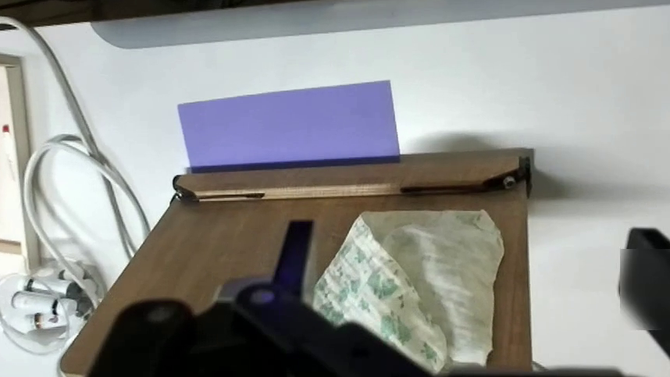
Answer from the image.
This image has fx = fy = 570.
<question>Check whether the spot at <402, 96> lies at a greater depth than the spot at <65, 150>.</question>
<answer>no</answer>
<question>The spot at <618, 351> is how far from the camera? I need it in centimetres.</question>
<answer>61.1 cm</answer>
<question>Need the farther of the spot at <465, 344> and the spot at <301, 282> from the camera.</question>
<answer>the spot at <465, 344></answer>
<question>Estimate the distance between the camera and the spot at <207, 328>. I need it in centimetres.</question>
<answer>11.4 cm</answer>
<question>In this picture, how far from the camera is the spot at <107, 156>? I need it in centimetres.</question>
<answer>73.1 cm</answer>
